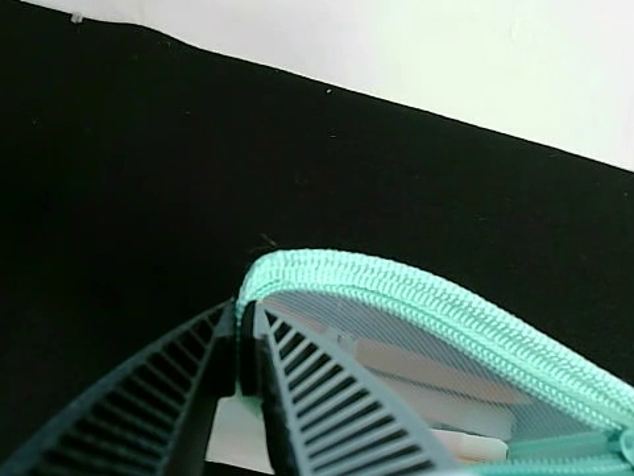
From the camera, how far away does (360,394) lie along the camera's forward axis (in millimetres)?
103

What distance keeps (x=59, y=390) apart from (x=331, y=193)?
0.144 metres

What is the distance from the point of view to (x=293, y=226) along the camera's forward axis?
27.2 cm

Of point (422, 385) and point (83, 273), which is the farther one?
point (83, 273)

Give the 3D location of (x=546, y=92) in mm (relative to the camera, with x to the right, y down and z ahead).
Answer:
(115, -73, 304)

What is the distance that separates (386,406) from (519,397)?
8.3cm

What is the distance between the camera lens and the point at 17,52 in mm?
268

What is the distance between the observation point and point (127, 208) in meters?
0.261

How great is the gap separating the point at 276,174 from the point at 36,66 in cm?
12.0

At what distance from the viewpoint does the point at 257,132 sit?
0.277m

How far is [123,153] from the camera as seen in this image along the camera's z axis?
264 millimetres

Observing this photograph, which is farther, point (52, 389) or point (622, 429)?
point (52, 389)

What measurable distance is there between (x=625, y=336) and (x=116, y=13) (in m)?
0.283

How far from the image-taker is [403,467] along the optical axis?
0.289 feet

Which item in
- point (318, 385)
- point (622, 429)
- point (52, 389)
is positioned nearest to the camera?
point (318, 385)

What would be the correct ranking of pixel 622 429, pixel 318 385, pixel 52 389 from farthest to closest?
1. pixel 52 389
2. pixel 622 429
3. pixel 318 385

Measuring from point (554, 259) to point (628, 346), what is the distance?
0.051 metres

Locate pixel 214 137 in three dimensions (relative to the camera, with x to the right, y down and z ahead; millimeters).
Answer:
(-48, -46, 273)

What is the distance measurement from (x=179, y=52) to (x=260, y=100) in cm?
4.4

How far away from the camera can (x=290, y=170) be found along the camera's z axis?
10.86 inches

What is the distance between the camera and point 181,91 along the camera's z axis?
275 millimetres

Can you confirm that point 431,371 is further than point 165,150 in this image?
No

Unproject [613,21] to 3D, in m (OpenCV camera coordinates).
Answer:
(0.155, -0.114, 0.318)
